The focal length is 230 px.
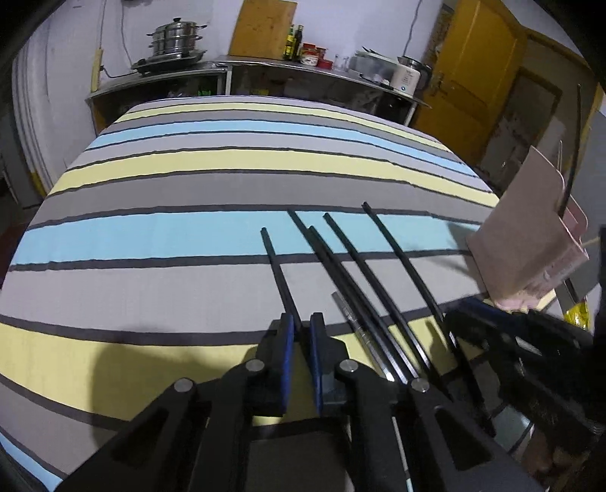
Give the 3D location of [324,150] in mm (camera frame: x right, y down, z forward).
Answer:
(31, -134, 264)

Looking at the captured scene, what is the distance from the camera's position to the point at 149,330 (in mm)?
105

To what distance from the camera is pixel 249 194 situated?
7.29 inches

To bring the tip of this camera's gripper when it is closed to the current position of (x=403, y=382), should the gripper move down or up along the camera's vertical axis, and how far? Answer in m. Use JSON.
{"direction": "down", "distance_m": 0.037}

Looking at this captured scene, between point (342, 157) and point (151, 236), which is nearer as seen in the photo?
point (151, 236)

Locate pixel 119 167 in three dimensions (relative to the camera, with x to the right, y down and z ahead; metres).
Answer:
(-0.195, -0.100, 0.183)

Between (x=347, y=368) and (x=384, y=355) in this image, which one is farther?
(x=384, y=355)

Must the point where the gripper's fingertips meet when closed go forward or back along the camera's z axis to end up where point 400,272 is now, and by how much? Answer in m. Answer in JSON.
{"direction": "forward", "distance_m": 0.034}

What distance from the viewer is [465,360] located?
0.409 feet

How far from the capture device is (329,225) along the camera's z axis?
0.180 metres

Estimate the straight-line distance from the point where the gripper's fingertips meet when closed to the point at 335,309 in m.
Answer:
0.024

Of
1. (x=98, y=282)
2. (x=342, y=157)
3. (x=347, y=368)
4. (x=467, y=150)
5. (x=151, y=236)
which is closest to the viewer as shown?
(x=347, y=368)

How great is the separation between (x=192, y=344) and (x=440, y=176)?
0.392 m

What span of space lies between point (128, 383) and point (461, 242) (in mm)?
307

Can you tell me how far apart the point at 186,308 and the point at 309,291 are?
0.074 m

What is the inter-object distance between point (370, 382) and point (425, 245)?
0.162 meters

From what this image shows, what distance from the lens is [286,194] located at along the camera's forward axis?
0.635 ft

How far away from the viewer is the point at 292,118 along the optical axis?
1.063ft

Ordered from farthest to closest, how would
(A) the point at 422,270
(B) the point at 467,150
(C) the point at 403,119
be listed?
(B) the point at 467,150
(C) the point at 403,119
(A) the point at 422,270

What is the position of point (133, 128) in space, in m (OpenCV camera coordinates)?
(-0.251, -0.198, 0.245)

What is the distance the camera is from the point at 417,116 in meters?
1.116

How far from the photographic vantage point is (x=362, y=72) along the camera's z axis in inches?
40.88

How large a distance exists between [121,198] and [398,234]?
0.249 meters

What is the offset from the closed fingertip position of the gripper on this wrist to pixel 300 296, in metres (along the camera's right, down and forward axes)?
(0.001, -0.012, 0.008)

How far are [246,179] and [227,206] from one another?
0.136 feet

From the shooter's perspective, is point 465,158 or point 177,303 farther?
point 465,158

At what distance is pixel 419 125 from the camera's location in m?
1.162
